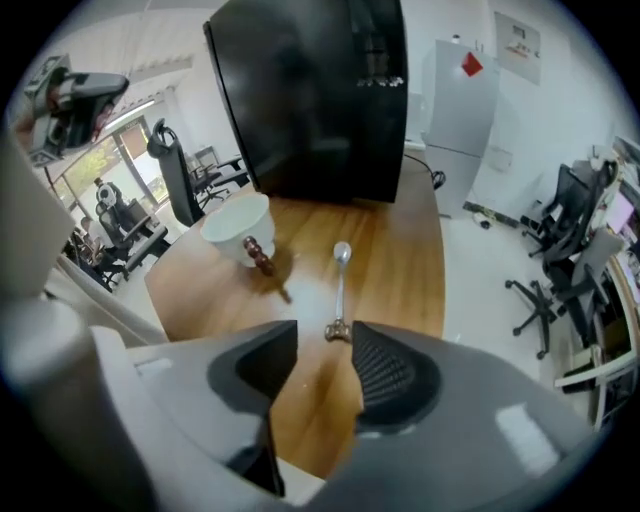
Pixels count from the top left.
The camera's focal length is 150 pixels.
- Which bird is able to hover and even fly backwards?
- The hummingbird
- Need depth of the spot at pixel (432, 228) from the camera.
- 9.4 inches
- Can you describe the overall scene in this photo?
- A gripper with two dark-tipped jaws reaches over a wooden table in a bright office or lab. A spoon and a white bowl-like container with a brown knobbed handle sit on the table in front of a large black screen or panel. Office chairs, desks and a pale refrigerator-like cabinet are in the background.
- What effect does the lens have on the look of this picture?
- It gives a wide fisheye view, with curved distortion and dark corners.
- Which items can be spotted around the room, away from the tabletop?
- Office chairs, desks, windows, a pale cabinet and a wall poster.
